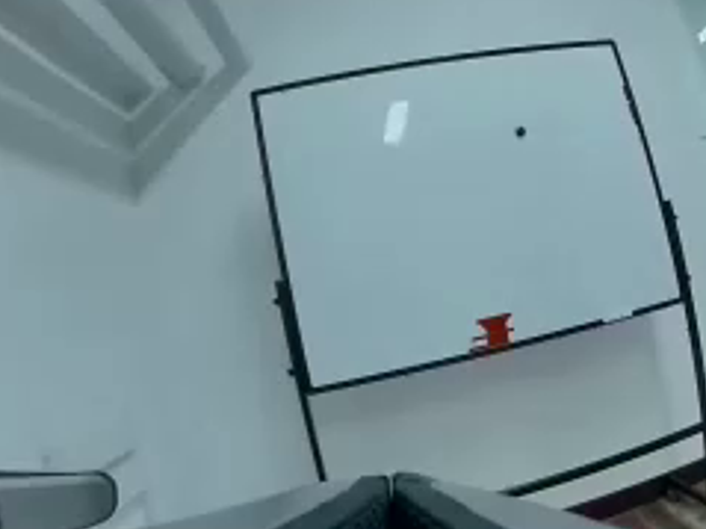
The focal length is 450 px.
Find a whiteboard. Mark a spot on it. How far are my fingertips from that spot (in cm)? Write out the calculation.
Where the fingertips would meet: pixel (366, 468), depth: about 10.7 cm
Whiteboard: pixel (438, 196), depth: about 127.5 cm
Forward = object depth - fingertip depth = 127.5 - 10.7 = 116.8 cm
Right of the fingertips: about 13.4 cm
Down from the fingertips: about -22.6 cm
Straight-line distance = sqrt(forward^2 + right^2 + down^2) = sqrt(116.8^2 + 13.4^2 + (-22.6)^2) = 119.7 cm
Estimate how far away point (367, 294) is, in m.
1.24
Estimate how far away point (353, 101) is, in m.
1.29
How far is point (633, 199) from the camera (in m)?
1.31
